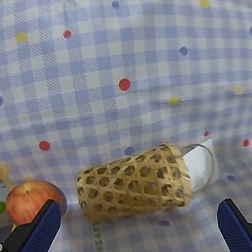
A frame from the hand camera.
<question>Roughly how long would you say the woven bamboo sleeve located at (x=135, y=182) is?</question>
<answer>5.5 inches or so.</answer>
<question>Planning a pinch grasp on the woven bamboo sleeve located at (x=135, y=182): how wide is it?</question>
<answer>Roughly 3.0 inches.</answer>
